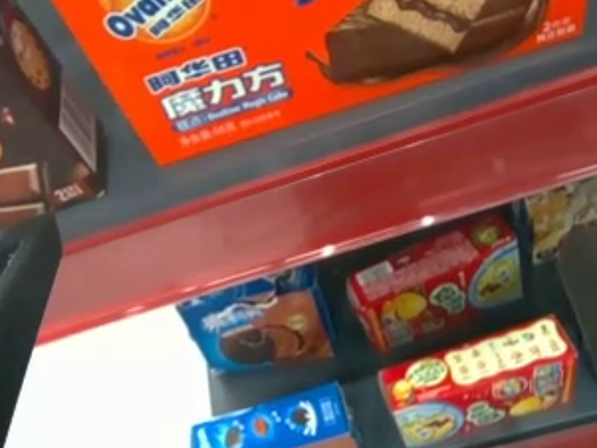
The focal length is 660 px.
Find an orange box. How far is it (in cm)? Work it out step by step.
Location: (250, 24)
Edge pixels: (78, 39), (570, 39)
Span in pixels = 570 − 78 = 492 px
Actual span ≈ 16.2 cm
Distance from the camera = focal length × actual span ÷ span in pixels = 660 × 16.2 ÷ 492 = 21.7 cm
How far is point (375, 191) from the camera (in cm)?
22.9
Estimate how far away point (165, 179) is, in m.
0.240
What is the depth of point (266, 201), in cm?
22.8
